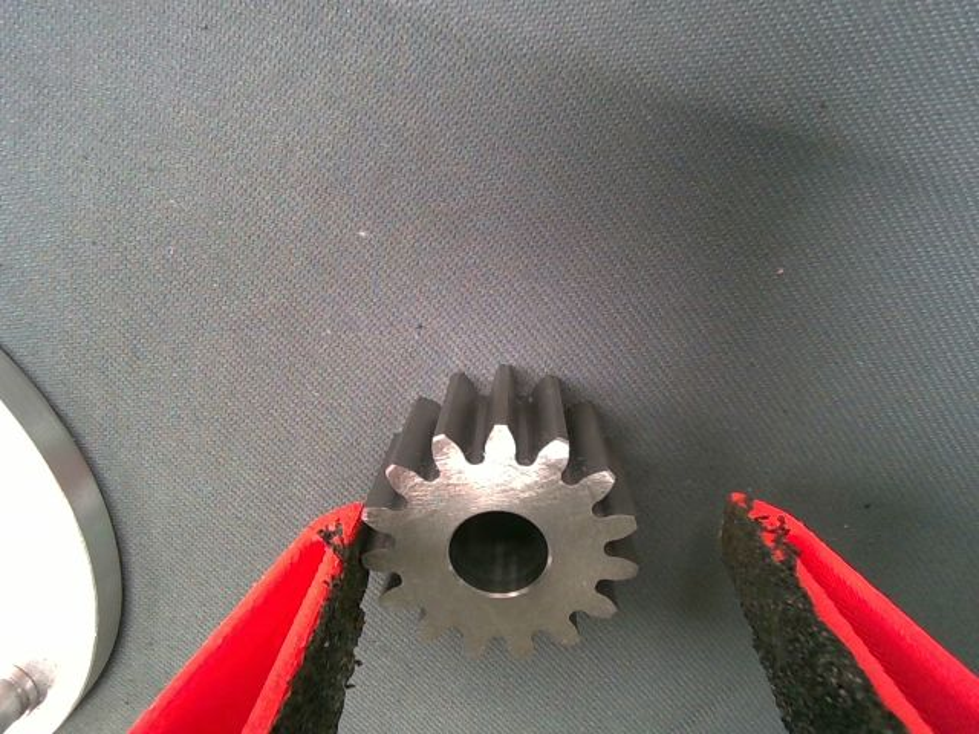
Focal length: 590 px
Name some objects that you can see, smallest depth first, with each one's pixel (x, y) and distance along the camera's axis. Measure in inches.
- metal gear: [504, 514]; 4.0 in
- white round metal object: [60, 589]; 4.3 in

